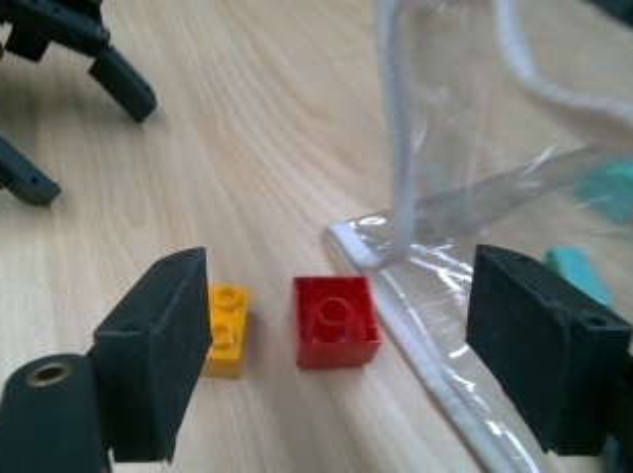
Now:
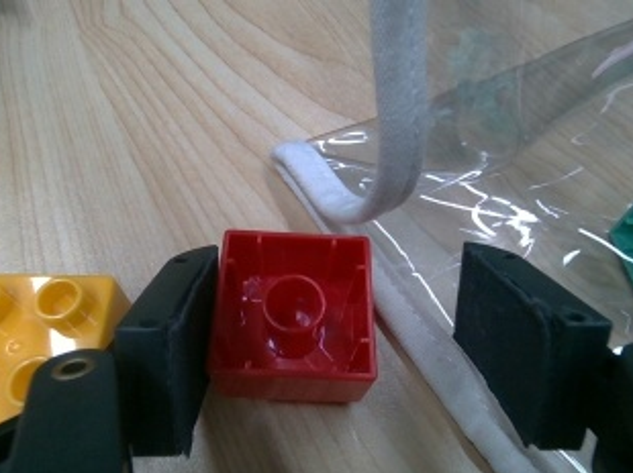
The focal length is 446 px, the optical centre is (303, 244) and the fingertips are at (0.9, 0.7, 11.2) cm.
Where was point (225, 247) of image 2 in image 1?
[294, 285]
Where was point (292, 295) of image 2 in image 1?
[333, 308]
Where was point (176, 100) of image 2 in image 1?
[265, 189]
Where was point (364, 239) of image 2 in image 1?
[366, 277]
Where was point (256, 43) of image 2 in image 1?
[313, 155]
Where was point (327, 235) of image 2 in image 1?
[349, 276]
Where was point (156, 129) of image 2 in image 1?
[253, 206]
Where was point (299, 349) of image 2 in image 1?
[337, 335]
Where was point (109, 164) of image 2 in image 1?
[226, 225]
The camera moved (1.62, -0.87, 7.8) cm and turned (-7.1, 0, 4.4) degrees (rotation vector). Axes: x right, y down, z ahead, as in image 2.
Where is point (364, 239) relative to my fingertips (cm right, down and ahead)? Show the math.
Match in image 1: (366, 277)
Lens distortion: small
Corrected for the turn = (366, 277) rotated by (7.1, 0, -4.4) degrees = (366, 217)
Disparity in y = 217 − 239 = -22 px
Pixels from centre = 217 − 244 = -27 px
Depth = (focal length × move down − pixels from centre × move ahead) ÷ disparity = (446 × (-0.87) − (-27) × 7.8) ÷ (-22) = (-388.02 − (-210.6)) ÷ (-22) = -177.42 ÷ (-22) = 8.1 cm
Right of the camera = (x − centre x) × depth ÷ focal length = (364 − 303) × 8.1 ÷ 446 = 1.1 cm
Down from the camera = (y − centre y) × depth ÷ focal length = (239 − 244) × 8.1 ÷ 446 = -0.1 cm
From the fingertips = (right, down, depth) − fingertips = (1.1, -0.1, 8.1) − (0.9, 0.7, 11.2) = (0.2, -0.8, -3.1) cm
Would the fingertips close on that exact spot? maybe
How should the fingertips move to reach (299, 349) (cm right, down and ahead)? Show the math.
Match in image 1: (337, 335)
Lens distortion: small
Corrected for the turn = (337, 335) rotated by (7.1, 0, -4.4) degrees = (341, 276)
Disparity in y = 276 − 349 = -73 px
Pixels from centre = 276 − 244 = 32 px
Depth = (focal length × move down − pixels from centre × move ahead) ÷ disparity = (446 × (-0.87) − 32 × 7.8) ÷ (-73) = (-388.02 − 249.6) ÷ (-73) = -637.62 ÷ (-73) = 8.7 cm
Right of the camera = (x − centre x) × depth ÷ focal length = (299 − 303) × 8.7 ÷ 446 = -0.1 cm
Down from the camera = (y − centre y) × depth ÷ focal length = (349 − 244) × 8.7 ÷ 446 = 2.0 cm
From the fingertips = (right, down, depth) − fingertips = (-0.1, 2.0, 8.7) − (0.9, 0.7, 11.2) = (-1.0, 1.3, -2.5) cm
Would the fingertips close on that exact spot? maybe
